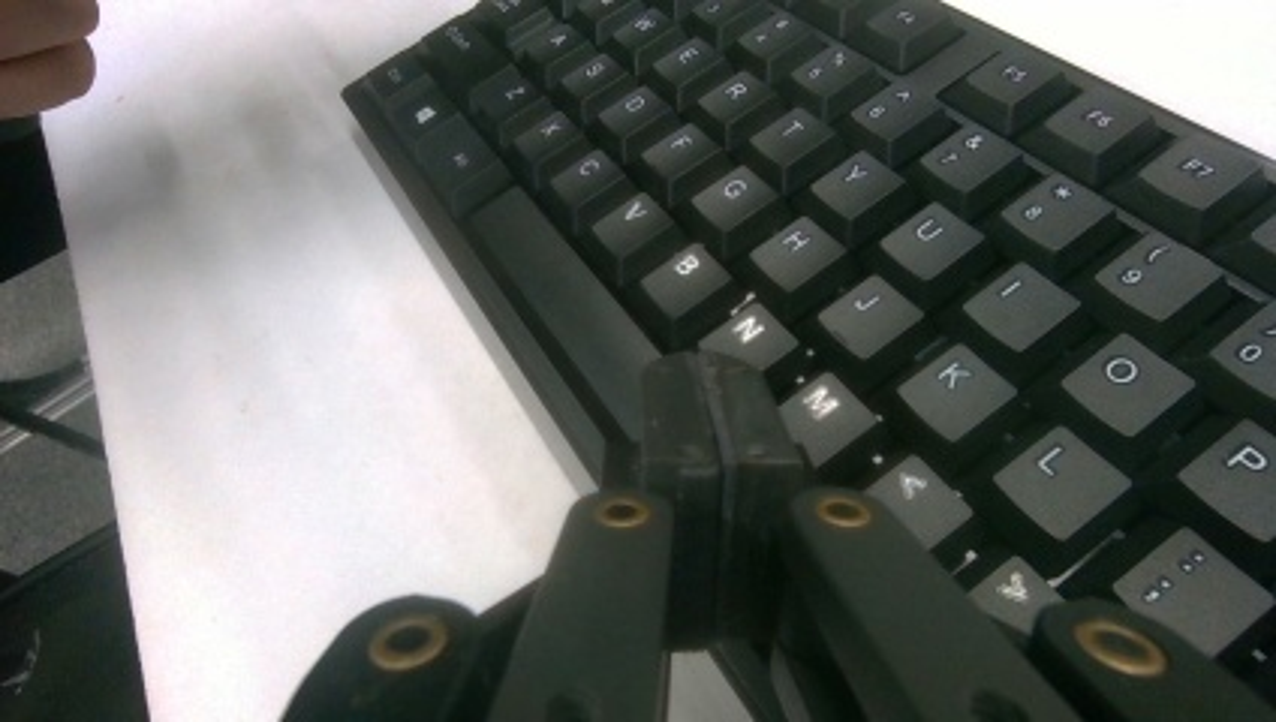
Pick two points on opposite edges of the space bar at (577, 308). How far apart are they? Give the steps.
Actual size ≈ 1.7 cm
Opposite edges: (537, 339), (604, 288)
Size in pixels = sqrt((604 - 537)^2 + (339 - 288)^2) = 84 px
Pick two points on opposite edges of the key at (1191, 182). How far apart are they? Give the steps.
Actual size ≈ 1.6 cm
Opposite edges: (1168, 152), (1227, 228)
Size in pixels = sqrt((1227 - 1168)^2 + (228 - 152)^2) = 96 px
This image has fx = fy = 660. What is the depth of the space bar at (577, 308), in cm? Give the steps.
Depth = focal length * actual size / size in pixels = 660 * 1.7 / 84 = 13.4 cm
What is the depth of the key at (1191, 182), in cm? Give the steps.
Depth = focal length * actual size / size in pixels = 660 * 1.6 / 96 = 11.0 cm
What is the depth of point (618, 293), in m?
0.134
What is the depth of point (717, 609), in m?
0.076
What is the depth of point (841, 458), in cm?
10.2
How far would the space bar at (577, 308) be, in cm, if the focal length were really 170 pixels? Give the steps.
Depth = focal length * actual size / size in pixels = 170 * 1.7 / 84 = 3.4 cm
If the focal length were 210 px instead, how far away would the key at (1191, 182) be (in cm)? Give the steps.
Depth = focal length * actual size / size in pixels = 210 * 1.6 / 96 = 3.5 cm
